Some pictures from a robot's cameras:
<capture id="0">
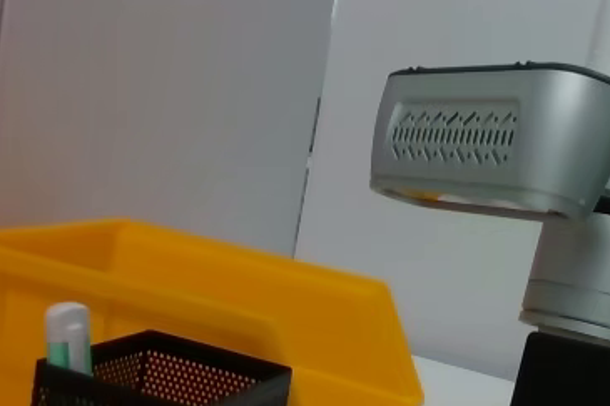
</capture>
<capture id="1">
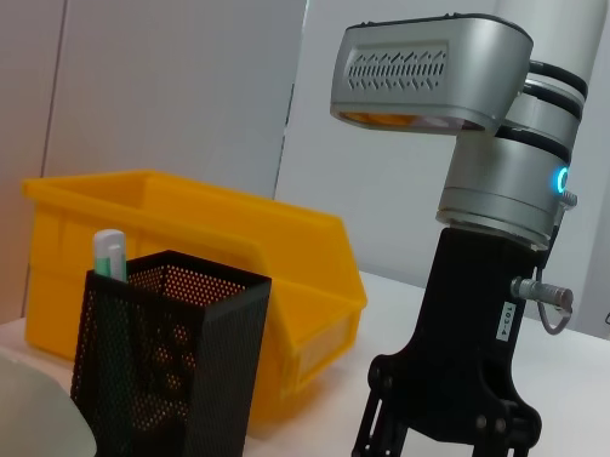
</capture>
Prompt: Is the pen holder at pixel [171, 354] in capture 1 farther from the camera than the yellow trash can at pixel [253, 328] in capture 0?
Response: No.

